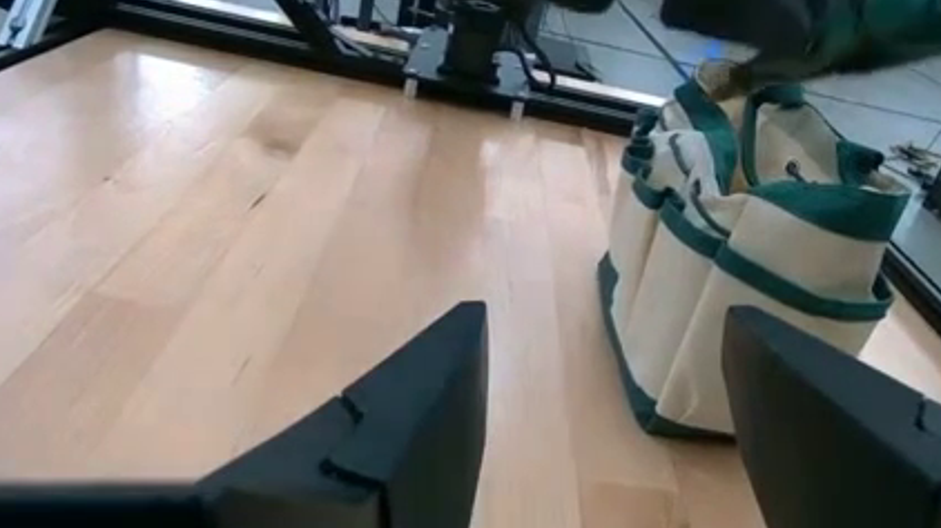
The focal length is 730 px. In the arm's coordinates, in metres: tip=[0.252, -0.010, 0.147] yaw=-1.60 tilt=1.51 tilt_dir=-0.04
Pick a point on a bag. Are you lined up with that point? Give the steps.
Bag: at (752, 275)
Spot straight below the gripper: below the picture
Error right in the picture ≈ 0.091 m
Error up in the picture ≈ 0.173 m
Picture right, in the arm's axes = (cos(yaw), sin(yaw)) = (cos(-1.60), sin(-1.60)) = (-0.029, -1.000)
Picture up, in the arm's axes = (-sin(yaw), cos(yaw)) = (1.000, -0.029)
Move = error right × picture right + error up × picture up = 0.091 × (-0.029, -1.000) + 0.173 × (1.000, -0.029) = (0.170, -0.096) m
Target = tip + move = (0.252, -0.010) + (0.170, -0.096) = (0.422, -0.106) m
Distance to move = √(0.170² + (-0.096)²) = 0.195 m
Lined up (within 0.02 m)? 0.195 ≥ 0.02, so no
